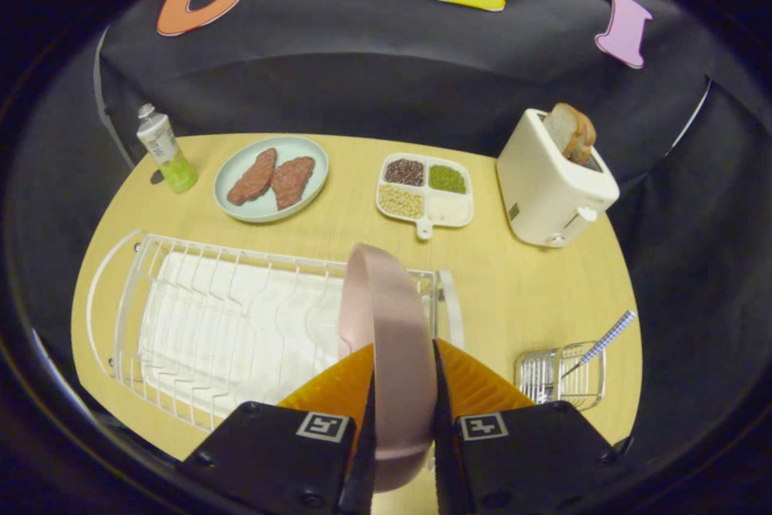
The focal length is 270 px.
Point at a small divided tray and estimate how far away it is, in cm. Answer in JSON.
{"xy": [440, 207], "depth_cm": 44.7}
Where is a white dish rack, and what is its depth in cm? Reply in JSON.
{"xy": [225, 339], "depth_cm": 25.9}
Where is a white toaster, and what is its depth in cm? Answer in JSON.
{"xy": [558, 193], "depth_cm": 32.8}
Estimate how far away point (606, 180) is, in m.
0.32
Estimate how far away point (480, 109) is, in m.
0.53
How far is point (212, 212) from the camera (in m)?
0.36
